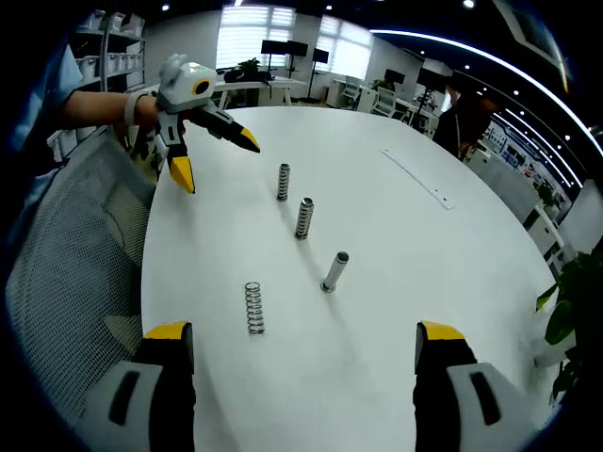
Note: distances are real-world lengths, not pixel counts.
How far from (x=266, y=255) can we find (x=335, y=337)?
12.3 centimetres

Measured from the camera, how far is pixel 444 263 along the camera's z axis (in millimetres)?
265

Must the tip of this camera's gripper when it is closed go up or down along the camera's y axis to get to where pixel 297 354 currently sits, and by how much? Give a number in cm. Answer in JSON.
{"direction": "down", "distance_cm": 5.3}

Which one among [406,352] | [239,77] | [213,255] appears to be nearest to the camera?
[406,352]

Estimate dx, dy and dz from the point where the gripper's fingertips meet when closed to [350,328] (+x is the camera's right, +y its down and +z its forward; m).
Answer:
(0.043, 0.037, 0.061)

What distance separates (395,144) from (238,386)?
75.4 centimetres

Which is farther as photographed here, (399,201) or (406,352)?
(399,201)

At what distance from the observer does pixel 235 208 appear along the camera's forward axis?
0.279 meters

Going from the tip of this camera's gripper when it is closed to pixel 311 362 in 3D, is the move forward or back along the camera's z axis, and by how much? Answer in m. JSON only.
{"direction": "forward", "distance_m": 0.033}

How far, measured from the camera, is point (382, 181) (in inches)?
15.70

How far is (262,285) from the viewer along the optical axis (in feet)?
0.677

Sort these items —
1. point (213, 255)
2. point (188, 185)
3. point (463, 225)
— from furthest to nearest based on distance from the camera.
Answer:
1. point (463, 225)
2. point (213, 255)
3. point (188, 185)

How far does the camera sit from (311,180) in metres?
0.354

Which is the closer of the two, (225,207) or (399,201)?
(225,207)

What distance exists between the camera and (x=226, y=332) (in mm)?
165

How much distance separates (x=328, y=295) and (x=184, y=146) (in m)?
0.251

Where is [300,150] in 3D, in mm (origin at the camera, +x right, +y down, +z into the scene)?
(-13, -194, 438)

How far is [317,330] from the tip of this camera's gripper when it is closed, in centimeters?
6.7

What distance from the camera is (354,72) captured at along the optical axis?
3674 mm

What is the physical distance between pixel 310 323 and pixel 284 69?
4.919m

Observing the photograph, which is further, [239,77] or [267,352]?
[239,77]

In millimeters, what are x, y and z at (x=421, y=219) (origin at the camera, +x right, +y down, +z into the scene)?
(219, -25, 329)

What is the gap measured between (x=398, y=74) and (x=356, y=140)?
5.073 m

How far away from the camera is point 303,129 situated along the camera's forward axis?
0.546m

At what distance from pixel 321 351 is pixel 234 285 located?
11.4cm

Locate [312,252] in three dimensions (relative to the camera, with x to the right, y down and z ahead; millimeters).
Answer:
(8, 25, 246)

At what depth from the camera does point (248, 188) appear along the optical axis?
314 mm
